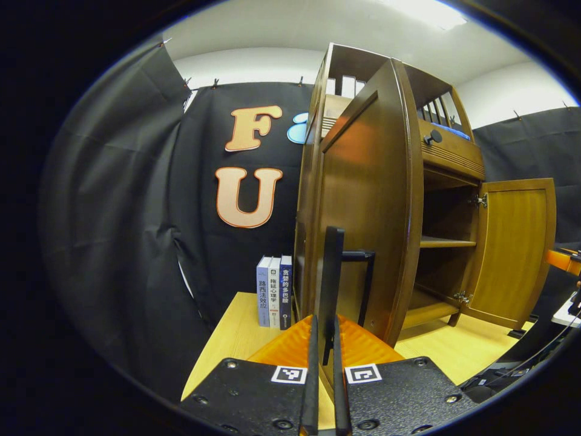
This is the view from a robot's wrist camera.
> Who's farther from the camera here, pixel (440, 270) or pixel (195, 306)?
Pixel (195, 306).
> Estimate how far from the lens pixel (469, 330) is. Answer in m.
~0.326 m.
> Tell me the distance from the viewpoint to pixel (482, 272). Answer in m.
~0.338 m.
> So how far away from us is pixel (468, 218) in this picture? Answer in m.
~0.425 m.
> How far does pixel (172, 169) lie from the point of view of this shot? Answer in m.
~0.771 m.
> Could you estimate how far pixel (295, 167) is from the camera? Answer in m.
~0.846 m.
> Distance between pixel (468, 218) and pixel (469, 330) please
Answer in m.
~0.460 m.
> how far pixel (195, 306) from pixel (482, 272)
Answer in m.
~1.216 m.
